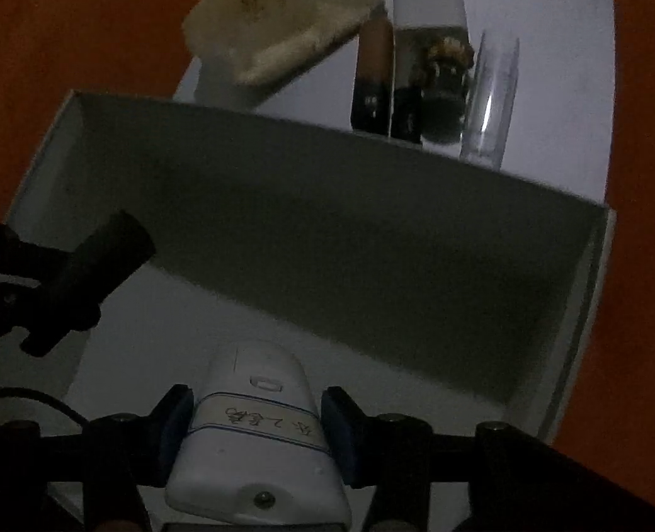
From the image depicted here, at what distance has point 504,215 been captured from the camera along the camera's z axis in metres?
0.250

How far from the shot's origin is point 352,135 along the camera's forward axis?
9.44 inches

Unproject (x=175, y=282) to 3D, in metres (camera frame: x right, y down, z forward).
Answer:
(-0.130, 0.013, 0.388)

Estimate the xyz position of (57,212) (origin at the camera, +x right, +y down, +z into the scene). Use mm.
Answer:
(-213, -46, 327)

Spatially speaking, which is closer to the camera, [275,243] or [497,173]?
[497,173]

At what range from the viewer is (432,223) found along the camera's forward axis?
300 mm

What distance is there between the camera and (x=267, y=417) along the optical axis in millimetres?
110

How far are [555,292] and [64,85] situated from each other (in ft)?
1.855

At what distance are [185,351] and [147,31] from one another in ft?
1.205

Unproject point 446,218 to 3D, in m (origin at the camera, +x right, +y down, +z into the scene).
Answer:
(0.074, -0.030, 0.284)

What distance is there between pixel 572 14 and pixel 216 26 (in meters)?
0.307

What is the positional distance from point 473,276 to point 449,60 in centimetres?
16.2

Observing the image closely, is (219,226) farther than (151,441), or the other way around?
(219,226)

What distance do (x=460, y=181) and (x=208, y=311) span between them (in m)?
0.229

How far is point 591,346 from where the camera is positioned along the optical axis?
27.9 centimetres

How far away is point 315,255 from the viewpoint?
35.9 centimetres

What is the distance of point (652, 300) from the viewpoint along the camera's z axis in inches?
10.76

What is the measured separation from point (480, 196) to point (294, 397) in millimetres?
167

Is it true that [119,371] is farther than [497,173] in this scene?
Yes

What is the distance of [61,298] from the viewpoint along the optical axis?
0.685ft

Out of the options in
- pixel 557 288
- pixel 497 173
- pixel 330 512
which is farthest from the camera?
pixel 557 288

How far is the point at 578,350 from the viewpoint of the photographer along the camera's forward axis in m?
0.187

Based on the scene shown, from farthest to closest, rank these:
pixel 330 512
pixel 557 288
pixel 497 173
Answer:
pixel 557 288 → pixel 497 173 → pixel 330 512
